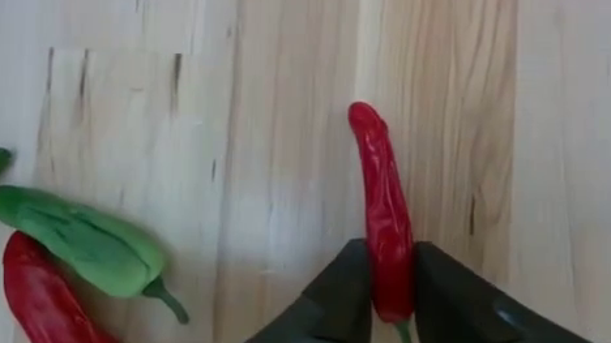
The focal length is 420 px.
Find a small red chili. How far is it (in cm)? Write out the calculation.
Position in the image: (388, 228)
Endpoints: (367, 236), (411, 230)
Apparent size = sqrt((411 - 367)^2 + (236 - 230)^2) = 44 px
Actual size ≈ 1.1 cm
Distance from the camera = focal length * actual size / apparent size = 420 * 1.1 / 44 = 10.5 cm
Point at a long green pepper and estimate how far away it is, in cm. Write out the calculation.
Position in the image: (111, 252)
Endpoints: (77, 273), (106, 214)
Apparent size = sqrt((106 - 77)^2 + (273 - 214)^2) = 66 px
Actual size ≈ 1.6 cm
Distance from the camera = focal length * actual size / apparent size = 420 * 1.6 / 66 = 10.2 cm
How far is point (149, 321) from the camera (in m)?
0.112
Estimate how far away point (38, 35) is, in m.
0.119
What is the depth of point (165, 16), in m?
0.119
